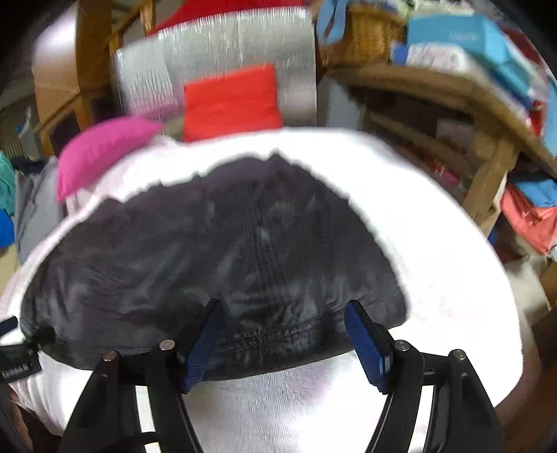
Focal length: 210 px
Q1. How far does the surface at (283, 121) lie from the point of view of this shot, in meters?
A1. 0.890 meters

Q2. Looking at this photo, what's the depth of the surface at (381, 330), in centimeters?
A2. 8.1 centimeters

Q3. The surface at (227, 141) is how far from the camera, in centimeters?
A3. 59.9 centimeters

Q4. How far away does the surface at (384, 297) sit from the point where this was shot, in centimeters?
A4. 15.1 centimeters

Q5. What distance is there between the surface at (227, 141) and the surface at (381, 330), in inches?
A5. 26.2 inches

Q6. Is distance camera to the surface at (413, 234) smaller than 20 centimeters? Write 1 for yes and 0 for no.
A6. 0

